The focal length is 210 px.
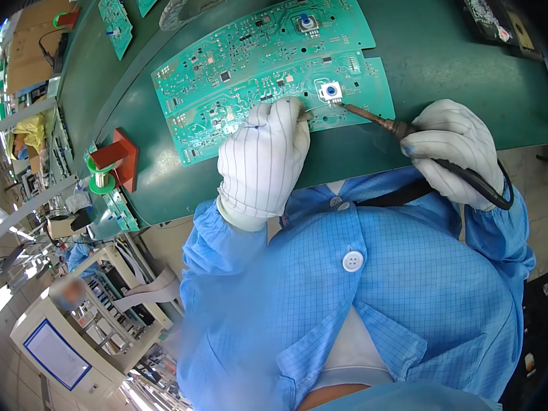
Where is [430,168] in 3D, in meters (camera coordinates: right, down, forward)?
(0.139, -0.034, 0.147)

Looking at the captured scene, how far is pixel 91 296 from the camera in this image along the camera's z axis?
723 millimetres

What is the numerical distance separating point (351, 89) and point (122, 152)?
0.433 m

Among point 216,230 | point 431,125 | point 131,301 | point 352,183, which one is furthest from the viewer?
point 131,301

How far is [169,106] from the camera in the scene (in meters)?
0.256

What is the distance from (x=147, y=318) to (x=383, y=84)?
1.459 m

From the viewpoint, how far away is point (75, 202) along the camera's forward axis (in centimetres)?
60.4

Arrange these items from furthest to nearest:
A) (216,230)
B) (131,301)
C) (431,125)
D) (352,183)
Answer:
(131,301) → (352,183) → (216,230) → (431,125)

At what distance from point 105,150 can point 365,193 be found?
20.04 inches

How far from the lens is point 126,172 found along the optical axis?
1.325ft

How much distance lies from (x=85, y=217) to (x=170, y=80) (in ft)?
3.407

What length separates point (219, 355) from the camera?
172mm

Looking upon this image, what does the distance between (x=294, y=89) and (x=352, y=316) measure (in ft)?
0.780

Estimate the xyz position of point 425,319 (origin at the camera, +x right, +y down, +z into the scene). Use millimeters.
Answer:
(137, 99, 131)

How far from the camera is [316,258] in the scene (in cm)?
19.7

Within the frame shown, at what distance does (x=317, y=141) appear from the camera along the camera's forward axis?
0.830 ft

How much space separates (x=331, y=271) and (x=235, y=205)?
0.373 feet

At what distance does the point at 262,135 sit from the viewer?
0.177m

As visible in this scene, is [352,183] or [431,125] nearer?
[431,125]

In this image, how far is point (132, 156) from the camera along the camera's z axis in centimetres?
36.9

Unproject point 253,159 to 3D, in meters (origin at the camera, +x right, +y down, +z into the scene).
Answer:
(-0.018, -0.041, 0.184)

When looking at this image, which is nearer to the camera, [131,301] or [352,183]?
[352,183]

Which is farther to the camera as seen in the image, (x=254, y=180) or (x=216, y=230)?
(x=216, y=230)
